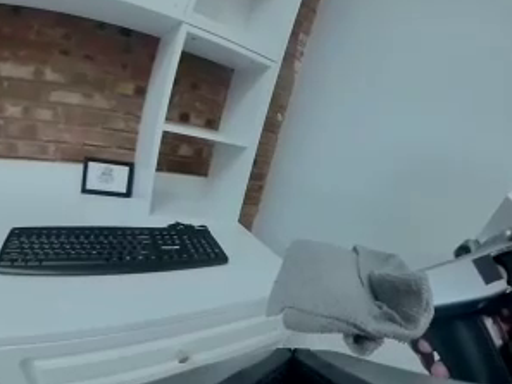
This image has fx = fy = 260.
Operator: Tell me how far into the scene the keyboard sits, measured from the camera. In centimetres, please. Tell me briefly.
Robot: About 45.9 centimeters.
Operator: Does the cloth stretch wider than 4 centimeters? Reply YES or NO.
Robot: YES
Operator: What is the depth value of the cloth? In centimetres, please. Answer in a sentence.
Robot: Its depth is about 14.1 centimeters.
